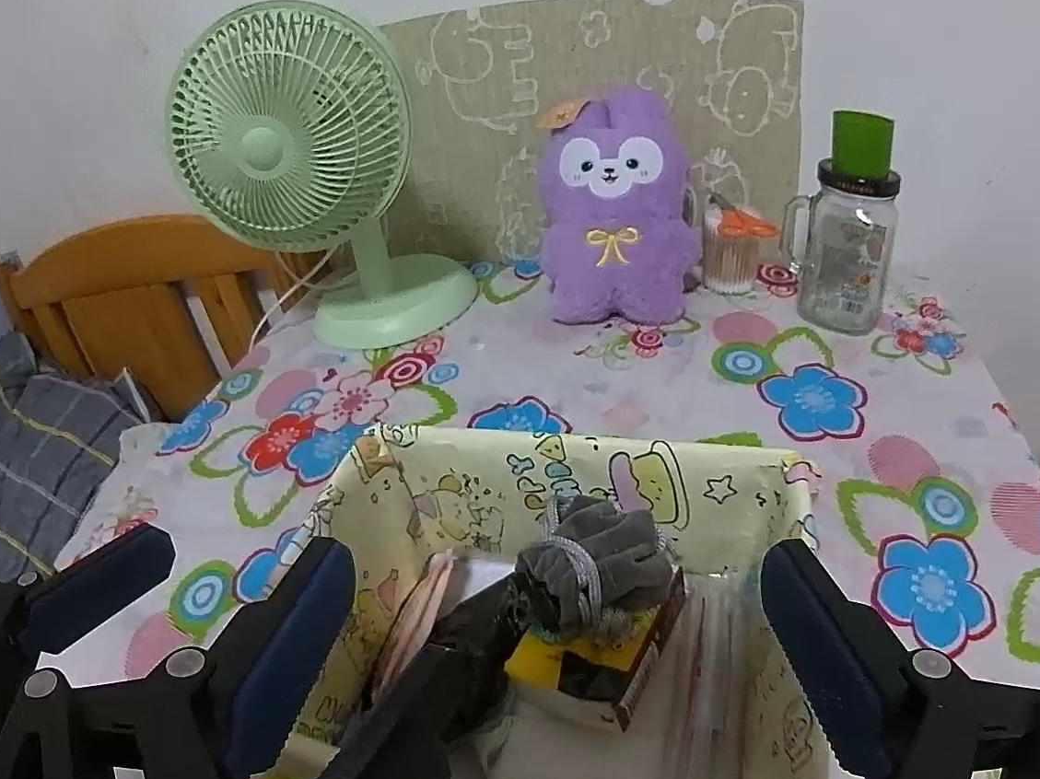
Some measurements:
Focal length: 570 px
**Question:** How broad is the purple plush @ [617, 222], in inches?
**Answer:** 4.9

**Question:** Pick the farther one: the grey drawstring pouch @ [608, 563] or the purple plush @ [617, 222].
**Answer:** purple plush

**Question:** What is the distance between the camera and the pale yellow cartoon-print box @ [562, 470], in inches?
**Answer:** 9.5

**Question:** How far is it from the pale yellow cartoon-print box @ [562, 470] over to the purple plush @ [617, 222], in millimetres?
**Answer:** 284

